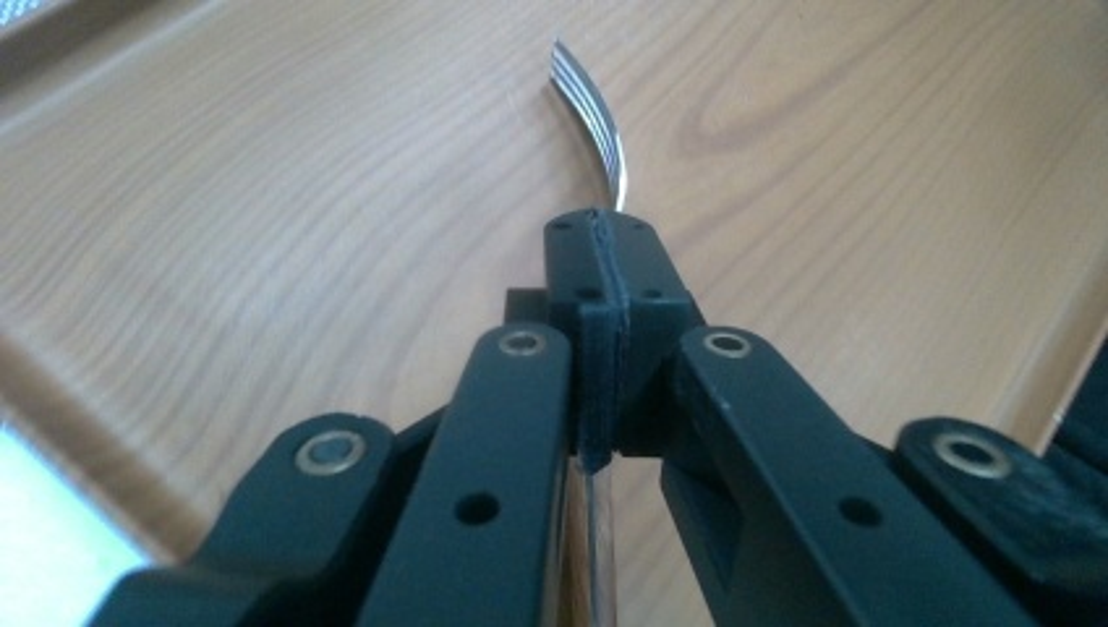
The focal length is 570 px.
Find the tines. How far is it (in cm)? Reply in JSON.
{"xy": [591, 111], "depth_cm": 16.3}
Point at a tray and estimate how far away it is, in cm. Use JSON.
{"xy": [260, 197], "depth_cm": 13.8}
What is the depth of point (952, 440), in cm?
6.4
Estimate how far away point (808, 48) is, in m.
0.189
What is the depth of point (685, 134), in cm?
17.1
